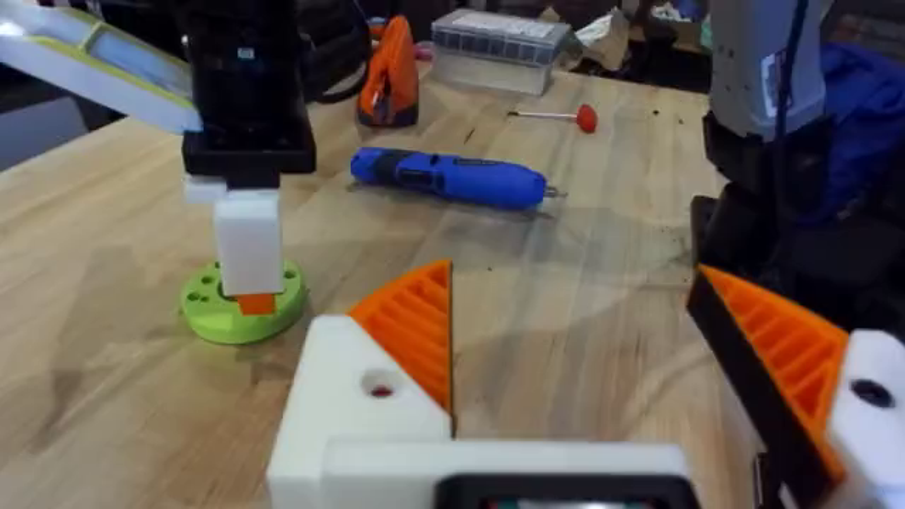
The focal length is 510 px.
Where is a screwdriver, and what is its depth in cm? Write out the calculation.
Location: (446, 178)
Opposite edges: (450, 199), (456, 156)
Size in pixels = sqrt((456 - 450)^2 + (199 - 156)^2) = 43 px
True size ≈ 4.4 cm
Distance from the camera = focal length * true size / size in pixels = 510 * 4.4 / 43 = 52.2 cm
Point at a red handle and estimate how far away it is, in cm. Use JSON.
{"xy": [587, 119], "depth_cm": 71.0}
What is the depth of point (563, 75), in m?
0.897
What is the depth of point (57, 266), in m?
0.424
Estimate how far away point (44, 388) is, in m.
0.331
